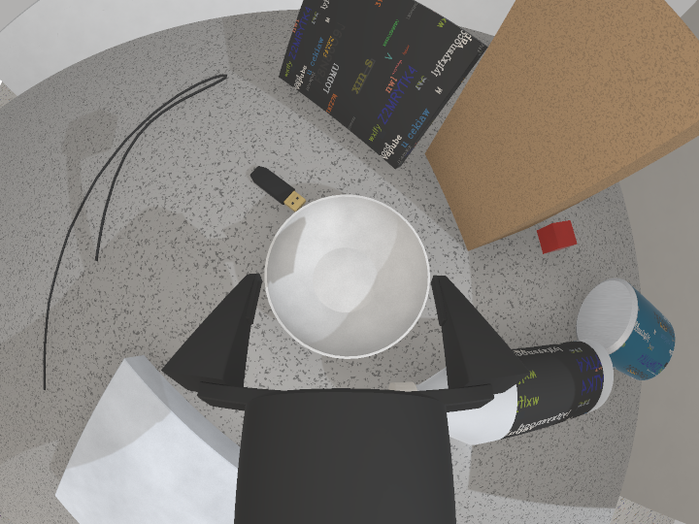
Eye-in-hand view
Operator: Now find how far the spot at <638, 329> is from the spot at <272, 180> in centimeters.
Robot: 31.9
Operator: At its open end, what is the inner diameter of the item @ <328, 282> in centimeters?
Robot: 10.1
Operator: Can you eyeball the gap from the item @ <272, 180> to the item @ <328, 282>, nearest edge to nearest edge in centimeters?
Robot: 1.9
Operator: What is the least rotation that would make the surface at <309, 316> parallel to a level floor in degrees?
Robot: 35
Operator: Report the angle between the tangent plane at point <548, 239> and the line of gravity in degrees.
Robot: 0
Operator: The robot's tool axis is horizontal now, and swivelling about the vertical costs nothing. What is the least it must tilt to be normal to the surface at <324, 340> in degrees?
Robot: 41
